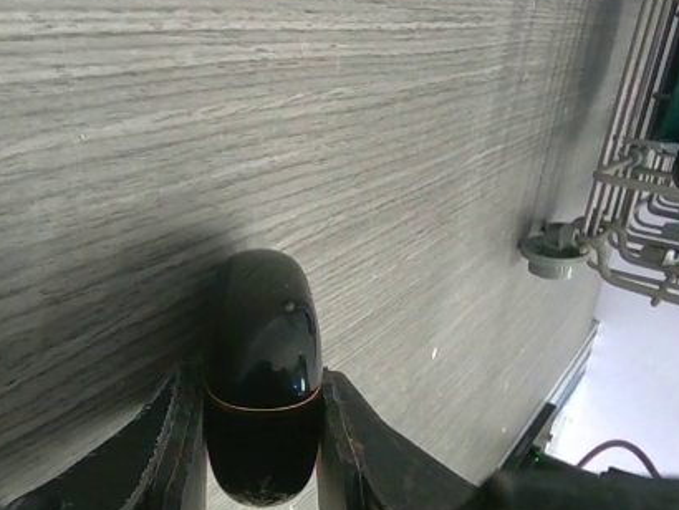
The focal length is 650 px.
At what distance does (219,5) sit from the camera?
0.13 meters

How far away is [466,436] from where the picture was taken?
41.2 cm

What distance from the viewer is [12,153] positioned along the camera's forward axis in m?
0.10

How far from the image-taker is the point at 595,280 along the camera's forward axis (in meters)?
0.72

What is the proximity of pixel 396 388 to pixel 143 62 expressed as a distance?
0.19 metres

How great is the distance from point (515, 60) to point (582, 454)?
2.469ft

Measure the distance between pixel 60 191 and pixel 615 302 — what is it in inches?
32.25

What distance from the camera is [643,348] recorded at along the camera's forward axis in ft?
2.71

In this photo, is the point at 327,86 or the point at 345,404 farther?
the point at 327,86

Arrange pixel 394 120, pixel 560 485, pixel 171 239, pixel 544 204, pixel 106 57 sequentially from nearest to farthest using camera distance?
pixel 560 485
pixel 106 57
pixel 171 239
pixel 394 120
pixel 544 204

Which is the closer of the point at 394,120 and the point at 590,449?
the point at 394,120

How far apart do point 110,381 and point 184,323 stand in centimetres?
2.3

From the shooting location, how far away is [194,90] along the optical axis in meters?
0.13

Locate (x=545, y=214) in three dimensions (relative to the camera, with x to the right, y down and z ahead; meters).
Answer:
(0.127, -0.024, 0.418)

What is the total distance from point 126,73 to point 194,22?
0.02 m

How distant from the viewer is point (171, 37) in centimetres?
12.0

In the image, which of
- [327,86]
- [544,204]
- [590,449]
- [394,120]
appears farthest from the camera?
[590,449]

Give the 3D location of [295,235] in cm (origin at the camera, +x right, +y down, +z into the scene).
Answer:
(-1.2, -0.5, 17.5)

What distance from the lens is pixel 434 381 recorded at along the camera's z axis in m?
0.32

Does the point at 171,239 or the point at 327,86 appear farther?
the point at 327,86

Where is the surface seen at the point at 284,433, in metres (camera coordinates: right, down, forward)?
(-0.010, 0.032, 0.115)

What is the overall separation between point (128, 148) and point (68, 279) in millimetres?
26

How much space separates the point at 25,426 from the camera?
0.367ft
